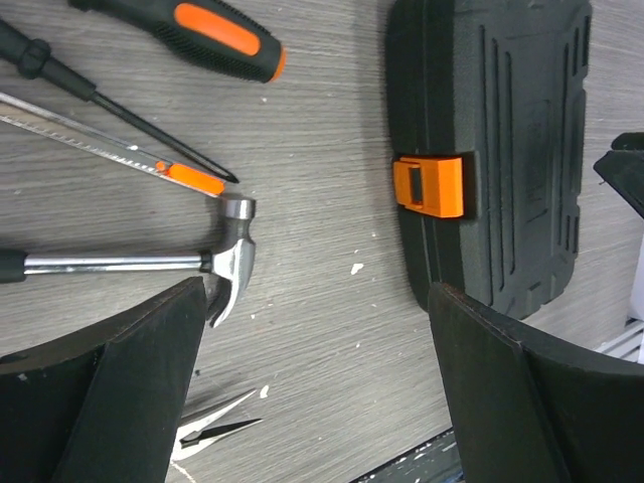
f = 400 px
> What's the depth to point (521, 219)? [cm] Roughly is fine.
27
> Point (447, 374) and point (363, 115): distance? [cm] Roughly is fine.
19
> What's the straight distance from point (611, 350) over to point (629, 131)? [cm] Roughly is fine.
33
